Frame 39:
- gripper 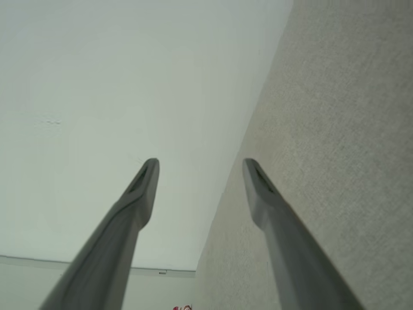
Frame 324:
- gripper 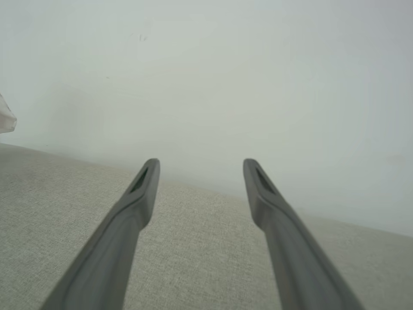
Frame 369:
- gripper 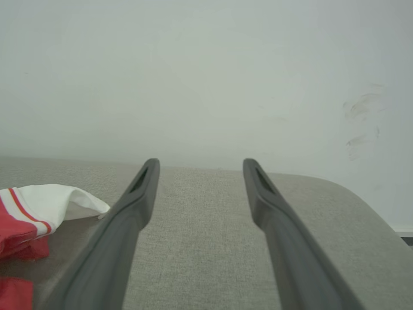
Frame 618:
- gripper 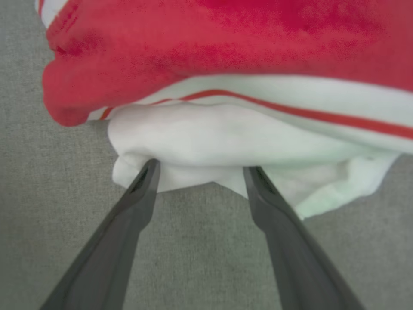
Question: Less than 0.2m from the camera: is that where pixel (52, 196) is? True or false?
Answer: True

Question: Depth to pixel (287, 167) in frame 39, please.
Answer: Roughly 0.253m

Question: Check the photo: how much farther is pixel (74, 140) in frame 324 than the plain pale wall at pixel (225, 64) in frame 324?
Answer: Roughly 0.195m

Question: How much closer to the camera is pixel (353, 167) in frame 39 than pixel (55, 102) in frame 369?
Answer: 0.364m

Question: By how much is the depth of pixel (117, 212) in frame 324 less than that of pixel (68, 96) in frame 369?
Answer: 0.453m

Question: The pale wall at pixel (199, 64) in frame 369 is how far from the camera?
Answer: Roughly 0.491m

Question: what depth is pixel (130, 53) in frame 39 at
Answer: Roughly 0.511m

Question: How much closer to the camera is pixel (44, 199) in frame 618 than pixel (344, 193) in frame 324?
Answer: 0.323m

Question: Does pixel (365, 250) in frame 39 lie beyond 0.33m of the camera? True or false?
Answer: False

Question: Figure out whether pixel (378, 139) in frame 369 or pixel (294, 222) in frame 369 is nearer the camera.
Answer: Pixel (294, 222) in frame 369

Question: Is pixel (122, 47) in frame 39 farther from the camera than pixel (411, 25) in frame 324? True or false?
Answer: True

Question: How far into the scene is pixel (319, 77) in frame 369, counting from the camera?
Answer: Roughly 0.497m

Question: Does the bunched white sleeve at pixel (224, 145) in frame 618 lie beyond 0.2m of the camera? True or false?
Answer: False

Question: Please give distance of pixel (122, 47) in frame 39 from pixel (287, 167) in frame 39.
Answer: Roughly 0.482m

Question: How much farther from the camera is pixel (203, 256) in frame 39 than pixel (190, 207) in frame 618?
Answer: 0.483m

